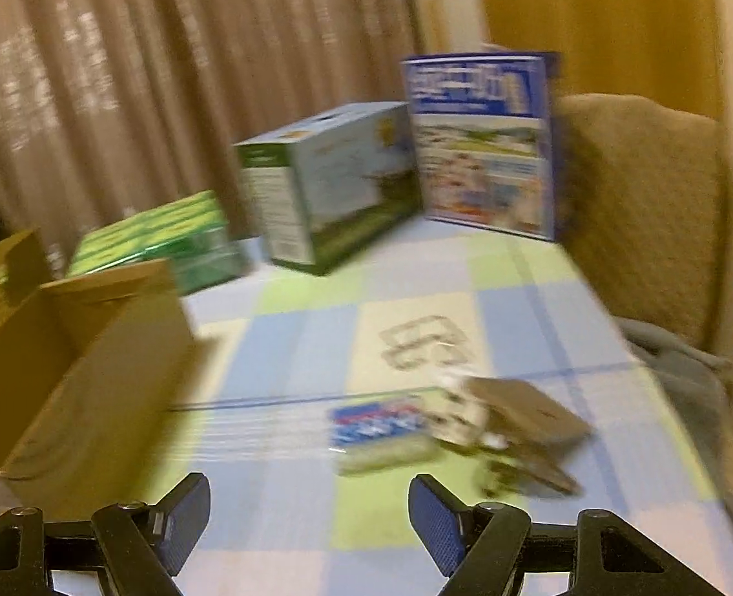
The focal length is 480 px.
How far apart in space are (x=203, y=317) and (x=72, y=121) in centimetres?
140.9

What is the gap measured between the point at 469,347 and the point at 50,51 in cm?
181.1

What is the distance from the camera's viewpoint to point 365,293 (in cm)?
64.4

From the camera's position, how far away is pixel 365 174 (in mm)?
729

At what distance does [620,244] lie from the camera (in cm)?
79.0

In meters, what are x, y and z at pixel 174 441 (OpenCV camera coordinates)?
(-0.192, 0.142, 0.445)

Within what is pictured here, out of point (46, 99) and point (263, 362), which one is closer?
point (263, 362)

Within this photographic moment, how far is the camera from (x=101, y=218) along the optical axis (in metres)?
1.717

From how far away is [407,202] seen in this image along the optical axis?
827 mm

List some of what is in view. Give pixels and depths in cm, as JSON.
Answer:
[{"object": "blue-and-red printed packet", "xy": [376, 421], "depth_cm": 39.3}]

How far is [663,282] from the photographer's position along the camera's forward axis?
810 millimetres

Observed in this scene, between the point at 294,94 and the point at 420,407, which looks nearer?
the point at 420,407

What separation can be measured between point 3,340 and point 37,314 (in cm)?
7.4

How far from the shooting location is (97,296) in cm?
55.3

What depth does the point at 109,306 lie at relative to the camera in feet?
1.836

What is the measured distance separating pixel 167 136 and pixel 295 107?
0.460 metres

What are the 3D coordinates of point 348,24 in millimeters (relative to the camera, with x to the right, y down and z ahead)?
(-32, -892, 1394)

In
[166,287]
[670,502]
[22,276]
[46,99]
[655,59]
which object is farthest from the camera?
[46,99]
